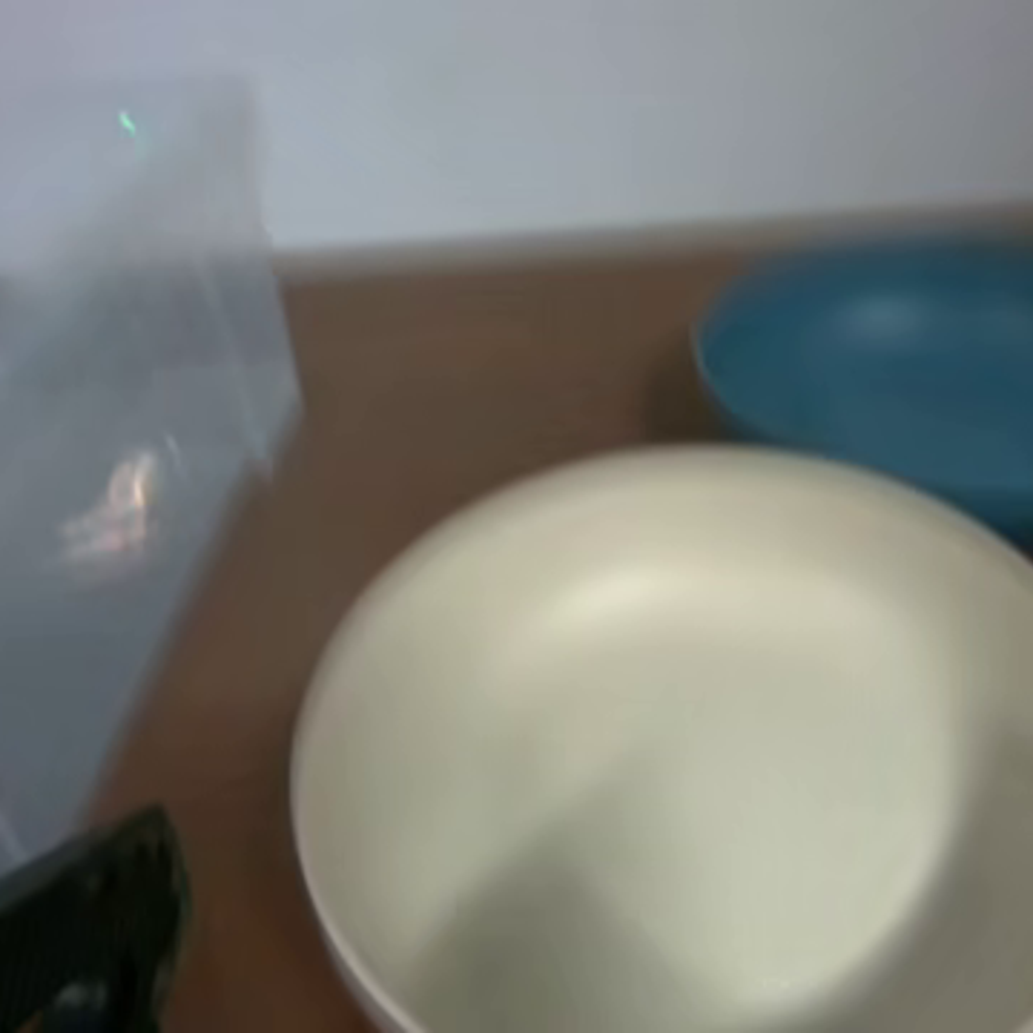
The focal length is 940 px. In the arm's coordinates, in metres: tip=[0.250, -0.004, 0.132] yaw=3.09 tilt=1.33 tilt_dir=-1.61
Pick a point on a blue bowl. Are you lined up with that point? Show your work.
Blue bowl: at (988, 368)
Spot straight below the gripper: below the image
Error right in the image ≈ 0.156 m
Error up in the image ≈ 0.326 m
Image right, in the arm's axes = (cos(yaw), sin(yaw)) = (cos(3.09), sin(3.09)) = (-0.999, 0.052)
Image up, in the arm's axes = (-sin(yaw), cos(yaw)) = (-0.052, -0.999)
Move = error right · image right + error up · image up = 0.156 · (-0.999, 0.052) + 0.326 · (-0.052, -0.999) = (-0.173, -0.318) m
New position = tip + move = (0.250, -0.004) + (-0.173, -0.318) = (0.077, -0.322) m
Length of the move = √((-0.173)² + (-0.318)²) = 0.362 m
Lined up (within 0.02 m)? 0.362 ≥ 0.02, so no
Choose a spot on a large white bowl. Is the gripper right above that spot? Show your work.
Large white bowl: at (718, 776)
Spot straight below the gripper: below the image
Error right in the image ≈ 0.016 m
Error up in the image ≈ 0.111 m
Image right, in the arm's axes = (cos(yaw), sin(yaw)) = (cos(3.09), sin(3.09)) = (-0.999, 0.052)
Image up, in the arm's axes = (-sin(yaw), cos(yaw)) = (-0.052, -0.999)
Move = error right · image right + error up · image up = 0.016 · (-0.999, 0.052) + 0.111 · (-0.052, -0.999) = (-0.022, -0.110) m
New position = tip + move = (0.250, -0.004) + (-0.022, -0.110) = (0.228, -0.114) m
Length of the move = √((-0.022)² + (-0.110)²) = 0.112 m
Lined up (within 0.02 m)? 0.112 ≥ 0.02, so no
